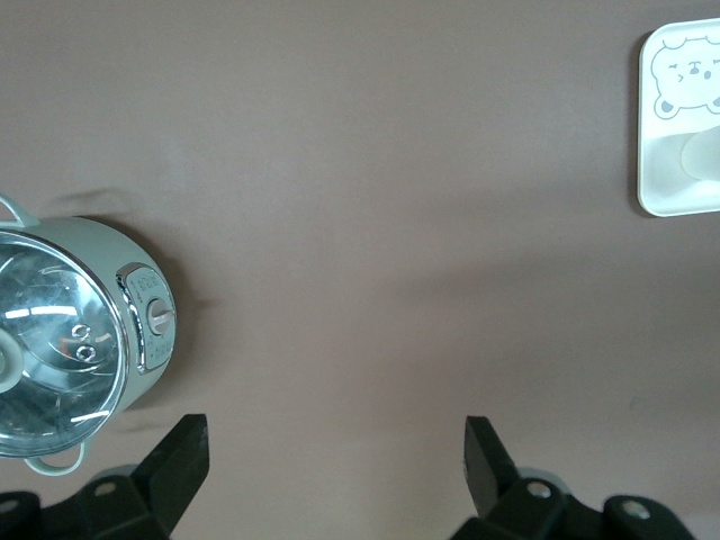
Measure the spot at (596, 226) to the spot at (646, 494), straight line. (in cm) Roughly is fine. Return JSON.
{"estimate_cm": 40}

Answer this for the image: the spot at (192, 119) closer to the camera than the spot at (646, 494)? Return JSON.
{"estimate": true}

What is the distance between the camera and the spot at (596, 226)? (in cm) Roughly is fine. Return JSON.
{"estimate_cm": 55}

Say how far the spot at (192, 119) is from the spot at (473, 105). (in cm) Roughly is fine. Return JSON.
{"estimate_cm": 34}

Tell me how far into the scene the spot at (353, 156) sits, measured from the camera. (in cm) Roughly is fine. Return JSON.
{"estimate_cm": 53}

